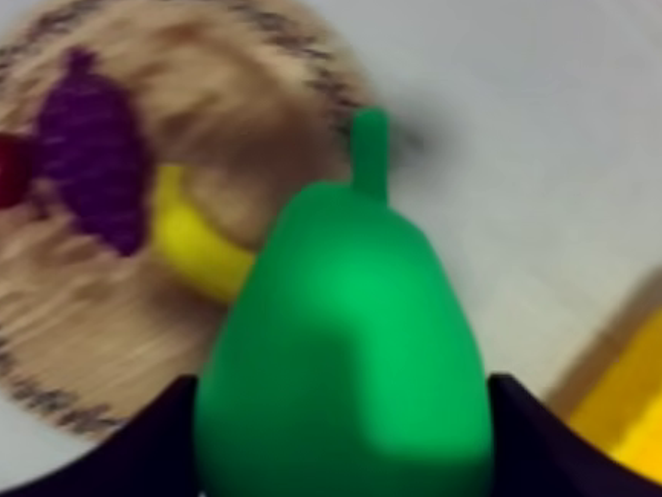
- the point at (165, 343) depth (from camera): 34.5 cm
- camera range to the point at (649, 152): 38.6 cm
- sensor-to-point at (551, 80) distance: 38.0 cm
- estimated depth of the point at (456, 168): 37.1 cm
- camera depth of the point at (132, 266): 34.9 cm
- direct distance the point at (653, 178)–the point at (277, 448): 39.0 cm
- camera-to-point at (653, 178) distance: 38.6 cm
- distance from camera to the point at (277, 448): 9.3 cm
